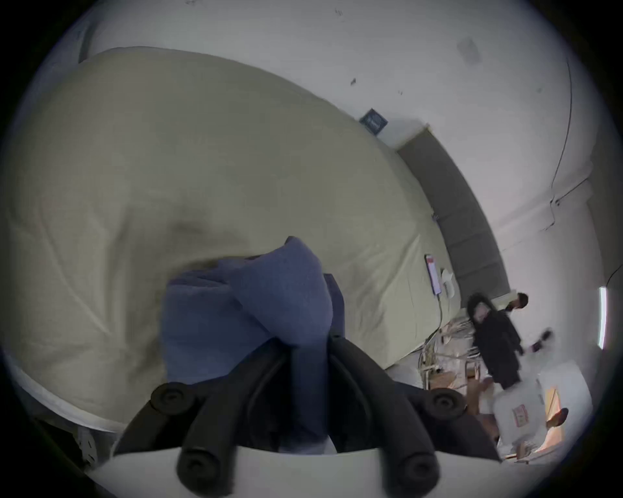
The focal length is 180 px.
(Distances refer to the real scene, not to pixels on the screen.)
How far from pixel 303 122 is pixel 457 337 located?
2.311 metres

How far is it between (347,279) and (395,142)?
1263mm

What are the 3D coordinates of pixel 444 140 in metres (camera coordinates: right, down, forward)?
(1.091, -0.905, 1.078)

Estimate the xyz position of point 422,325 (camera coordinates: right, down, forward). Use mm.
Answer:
(325, 223, 450)

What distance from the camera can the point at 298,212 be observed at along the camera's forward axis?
31.4 centimetres

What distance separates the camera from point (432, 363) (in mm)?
1258

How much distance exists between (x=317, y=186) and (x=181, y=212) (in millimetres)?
270

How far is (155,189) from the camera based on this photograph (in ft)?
0.586

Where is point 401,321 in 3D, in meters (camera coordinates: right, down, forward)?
(0.215, 0.171, 0.389)

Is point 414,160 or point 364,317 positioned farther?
point 414,160

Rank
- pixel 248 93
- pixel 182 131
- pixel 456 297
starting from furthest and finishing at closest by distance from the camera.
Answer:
1. pixel 456 297
2. pixel 248 93
3. pixel 182 131

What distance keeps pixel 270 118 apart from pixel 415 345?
702 mm

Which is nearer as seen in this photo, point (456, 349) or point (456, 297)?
point (456, 297)

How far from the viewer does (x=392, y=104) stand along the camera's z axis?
0.841 metres

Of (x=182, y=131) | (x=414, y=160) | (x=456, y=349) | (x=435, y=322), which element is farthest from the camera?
(x=456, y=349)

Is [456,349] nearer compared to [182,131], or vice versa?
[182,131]

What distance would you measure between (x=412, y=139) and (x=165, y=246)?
1400 mm

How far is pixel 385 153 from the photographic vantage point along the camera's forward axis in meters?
0.872

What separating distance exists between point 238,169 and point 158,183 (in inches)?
5.21

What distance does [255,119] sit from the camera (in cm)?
35.5

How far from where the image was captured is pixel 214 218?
0.723ft

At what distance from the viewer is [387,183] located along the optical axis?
648 millimetres

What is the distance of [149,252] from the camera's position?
0.155 metres
